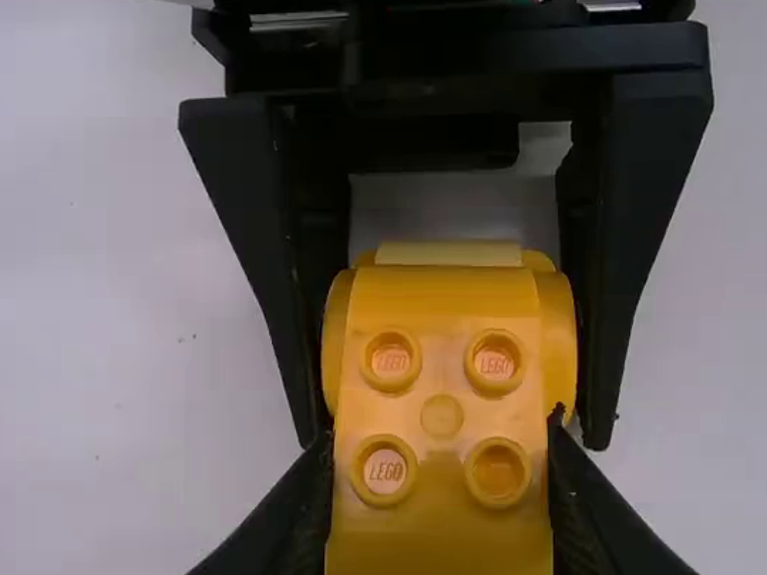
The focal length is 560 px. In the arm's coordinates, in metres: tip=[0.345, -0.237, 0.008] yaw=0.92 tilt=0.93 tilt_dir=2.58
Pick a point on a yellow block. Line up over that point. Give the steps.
Yellow block: pixel (448, 359)
Where the gripper would land: (440, 460)
Gap right in the image ≈ 0.003 m
Gap up in the image ≈ 0.015 m
Image right, in the arm's axes = (cos(yaw), sin(yaw)) = (cos(0.92), sin(0.92)) = (0.606, 0.796)
Image up, in the arm's axes = (-sin(yaw), cos(yaw)) = (-0.796, 0.606)
Move = gap right × image right + gap up × image up = 0.003 × (0.606, 0.796) + 0.015 × (-0.796, 0.606) = (-0.010, 0.011) m
Goal = tip + move = (0.345, -0.237) + (-0.010, 0.011) = (0.335, -0.226) m
Length of the move = √((-0.010)² + 0.011²) = 0.015 m
Already lined up (within 0.02 m)? 0.015 < 0.02, so yes
